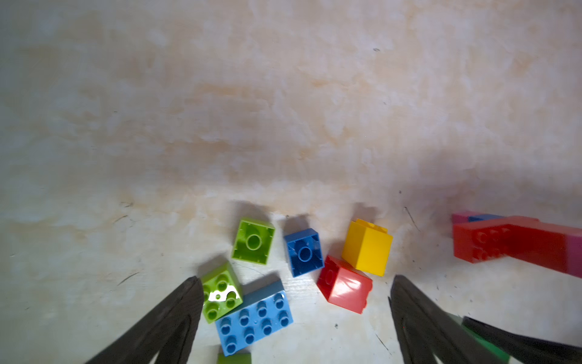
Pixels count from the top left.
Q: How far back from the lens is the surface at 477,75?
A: Looks like 27.6 cm.
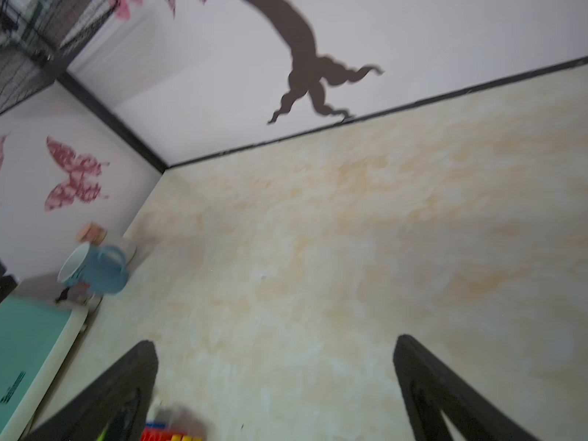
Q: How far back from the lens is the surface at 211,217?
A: Looks like 52.7 cm.
